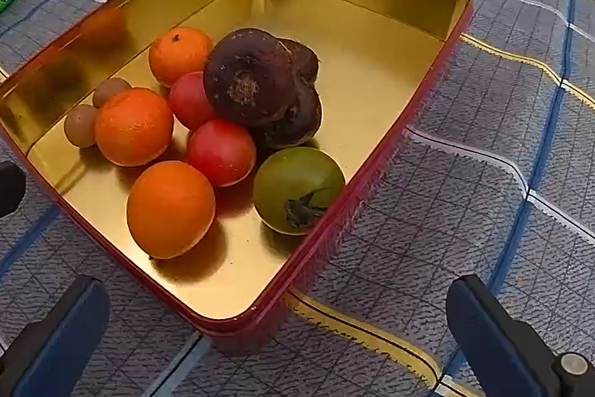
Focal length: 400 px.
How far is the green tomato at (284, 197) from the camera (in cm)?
15.9
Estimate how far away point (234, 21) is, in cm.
27.0
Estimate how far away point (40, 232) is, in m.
0.180
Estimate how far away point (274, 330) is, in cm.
15.2
